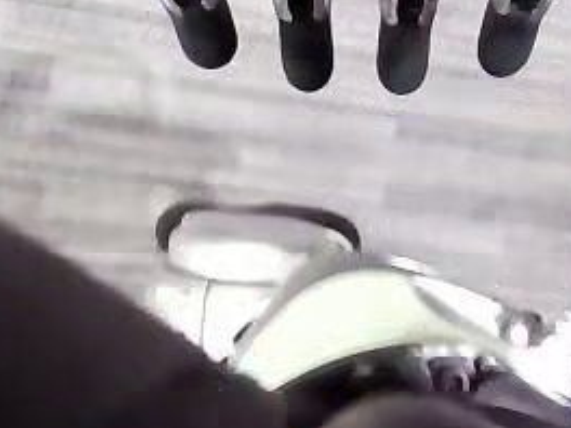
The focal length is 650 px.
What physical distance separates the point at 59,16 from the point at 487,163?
0.405m

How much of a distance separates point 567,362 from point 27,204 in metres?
0.523

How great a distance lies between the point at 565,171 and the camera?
2.075 feet

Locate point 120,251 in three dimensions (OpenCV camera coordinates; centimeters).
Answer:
(-14.1, 3.4, 60.0)

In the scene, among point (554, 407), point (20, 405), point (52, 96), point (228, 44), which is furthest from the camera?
point (52, 96)

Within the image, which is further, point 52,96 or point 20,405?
point 52,96

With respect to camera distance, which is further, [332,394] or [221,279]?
[221,279]

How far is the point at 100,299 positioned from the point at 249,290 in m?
0.541

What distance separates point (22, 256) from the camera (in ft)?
0.236

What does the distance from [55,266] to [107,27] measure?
22.46 inches

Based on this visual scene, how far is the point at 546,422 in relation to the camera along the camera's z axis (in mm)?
129

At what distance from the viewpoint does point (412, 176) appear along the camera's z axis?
62.2cm

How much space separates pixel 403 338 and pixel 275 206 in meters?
0.459

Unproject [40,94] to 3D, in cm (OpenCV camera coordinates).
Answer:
(-20.3, -10.1, 59.7)

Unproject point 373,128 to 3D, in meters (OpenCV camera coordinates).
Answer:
(0.084, -0.081, 0.620)

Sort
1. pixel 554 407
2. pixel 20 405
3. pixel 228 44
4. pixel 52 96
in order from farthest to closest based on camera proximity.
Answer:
1. pixel 52 96
2. pixel 228 44
3. pixel 554 407
4. pixel 20 405

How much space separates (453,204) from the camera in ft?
2.050

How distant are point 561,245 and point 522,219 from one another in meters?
0.049

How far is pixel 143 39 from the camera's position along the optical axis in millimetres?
606

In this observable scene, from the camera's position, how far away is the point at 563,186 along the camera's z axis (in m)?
0.632

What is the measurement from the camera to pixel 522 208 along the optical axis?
0.629m

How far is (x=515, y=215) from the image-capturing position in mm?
629

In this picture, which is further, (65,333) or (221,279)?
(221,279)
